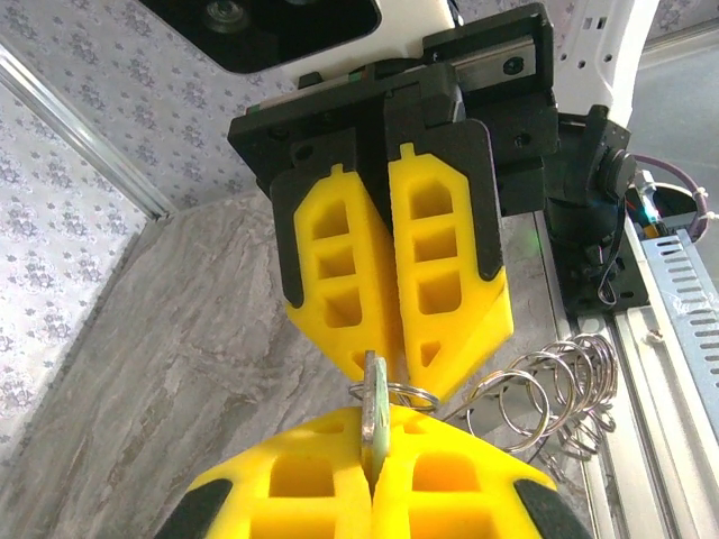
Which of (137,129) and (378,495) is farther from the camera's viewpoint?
(137,129)

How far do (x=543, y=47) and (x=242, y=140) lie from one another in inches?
3.54

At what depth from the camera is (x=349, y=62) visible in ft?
0.433

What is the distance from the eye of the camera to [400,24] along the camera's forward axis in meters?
0.119

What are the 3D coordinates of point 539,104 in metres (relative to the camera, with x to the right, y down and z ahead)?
(0.052, -0.049, 0.131)

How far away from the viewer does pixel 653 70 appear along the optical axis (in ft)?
1.847

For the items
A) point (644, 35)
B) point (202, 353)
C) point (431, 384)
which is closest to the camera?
point (431, 384)

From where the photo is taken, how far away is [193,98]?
2.435 ft

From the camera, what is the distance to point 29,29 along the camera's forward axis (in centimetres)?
67.3

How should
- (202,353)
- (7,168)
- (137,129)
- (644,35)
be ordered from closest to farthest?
1. (644,35)
2. (202,353)
3. (7,168)
4. (137,129)

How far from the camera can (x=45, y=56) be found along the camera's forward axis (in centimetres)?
70.5

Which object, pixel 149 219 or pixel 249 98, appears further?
pixel 149 219

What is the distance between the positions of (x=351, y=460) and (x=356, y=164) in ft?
0.253

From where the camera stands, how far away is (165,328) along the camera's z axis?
647 millimetres

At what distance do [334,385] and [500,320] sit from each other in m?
0.385

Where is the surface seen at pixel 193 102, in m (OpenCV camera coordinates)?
(-0.292, -0.286, 0.748)

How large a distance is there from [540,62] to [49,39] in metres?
0.838

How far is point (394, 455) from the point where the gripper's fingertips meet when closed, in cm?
2.4

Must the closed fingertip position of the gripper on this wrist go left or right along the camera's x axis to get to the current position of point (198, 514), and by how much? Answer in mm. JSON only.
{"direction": "left", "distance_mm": 23}

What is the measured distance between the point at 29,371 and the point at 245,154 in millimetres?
736

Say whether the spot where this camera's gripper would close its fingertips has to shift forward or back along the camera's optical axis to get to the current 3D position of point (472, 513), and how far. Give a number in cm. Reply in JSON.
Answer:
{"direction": "back", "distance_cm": 3.5}

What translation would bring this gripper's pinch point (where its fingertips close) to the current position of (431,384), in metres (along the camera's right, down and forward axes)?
(0.014, -0.008, 0.010)

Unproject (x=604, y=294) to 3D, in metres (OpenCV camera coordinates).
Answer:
(0.217, 0.022, 0.397)

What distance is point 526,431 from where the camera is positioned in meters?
0.360

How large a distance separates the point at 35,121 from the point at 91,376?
0.454 meters

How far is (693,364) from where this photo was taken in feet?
1.132

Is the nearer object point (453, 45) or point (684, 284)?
point (453, 45)
